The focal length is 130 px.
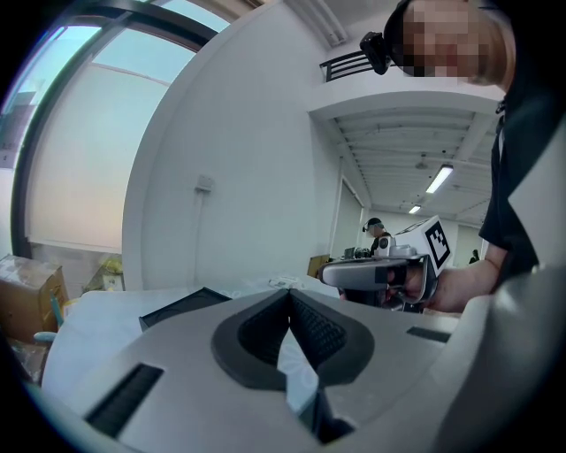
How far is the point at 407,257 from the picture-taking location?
0.131m

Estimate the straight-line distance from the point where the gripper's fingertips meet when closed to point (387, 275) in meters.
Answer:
0.106

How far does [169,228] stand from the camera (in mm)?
544

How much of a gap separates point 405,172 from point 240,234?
3.545 m

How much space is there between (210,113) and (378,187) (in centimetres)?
437.3

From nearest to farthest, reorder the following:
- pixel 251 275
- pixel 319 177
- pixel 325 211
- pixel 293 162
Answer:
pixel 251 275 → pixel 293 162 → pixel 319 177 → pixel 325 211

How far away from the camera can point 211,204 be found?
0.705 m

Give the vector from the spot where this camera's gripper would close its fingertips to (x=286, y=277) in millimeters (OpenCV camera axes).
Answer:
(3, 229, 585)

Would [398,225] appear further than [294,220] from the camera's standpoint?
Yes

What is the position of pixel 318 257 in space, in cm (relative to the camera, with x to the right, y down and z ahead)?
(49.8, 47.9, 190.0)

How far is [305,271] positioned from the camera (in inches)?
65.95

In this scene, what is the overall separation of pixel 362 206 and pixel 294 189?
4.475m

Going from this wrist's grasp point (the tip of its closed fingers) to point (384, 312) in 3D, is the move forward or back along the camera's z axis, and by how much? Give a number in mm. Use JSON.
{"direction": "back", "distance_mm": 55}

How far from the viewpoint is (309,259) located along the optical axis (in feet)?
5.593

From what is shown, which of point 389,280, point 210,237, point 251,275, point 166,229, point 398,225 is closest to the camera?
point 389,280

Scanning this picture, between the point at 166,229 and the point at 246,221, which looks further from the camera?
the point at 246,221

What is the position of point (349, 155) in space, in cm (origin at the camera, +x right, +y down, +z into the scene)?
(125.8, -136.5, 227.2)

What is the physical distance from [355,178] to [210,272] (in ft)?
11.523

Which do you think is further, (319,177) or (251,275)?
(319,177)

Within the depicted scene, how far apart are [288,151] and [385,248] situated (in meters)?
1.199

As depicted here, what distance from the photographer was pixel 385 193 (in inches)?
147.16

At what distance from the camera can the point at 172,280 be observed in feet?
1.842

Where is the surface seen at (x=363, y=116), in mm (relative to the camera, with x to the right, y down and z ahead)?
(1062, -1487, 1360)

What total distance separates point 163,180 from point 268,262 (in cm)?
94.2

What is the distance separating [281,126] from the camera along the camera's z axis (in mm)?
1015

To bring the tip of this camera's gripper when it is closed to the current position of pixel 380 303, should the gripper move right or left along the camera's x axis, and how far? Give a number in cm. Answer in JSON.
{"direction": "right", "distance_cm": 12.9}

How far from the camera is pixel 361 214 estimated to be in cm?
488.9
